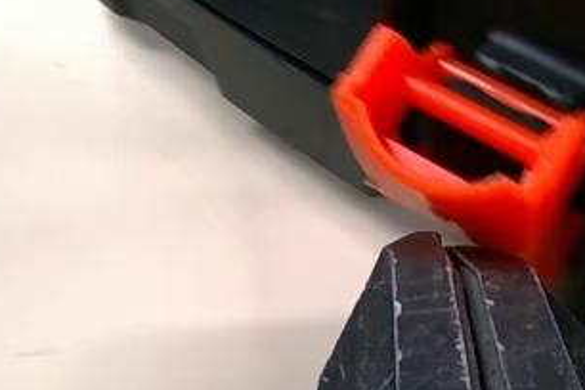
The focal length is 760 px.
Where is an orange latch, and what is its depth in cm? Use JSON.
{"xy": [519, 215], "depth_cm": 8.4}
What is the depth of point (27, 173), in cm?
13.3
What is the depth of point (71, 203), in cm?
12.9
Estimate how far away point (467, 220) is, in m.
0.089
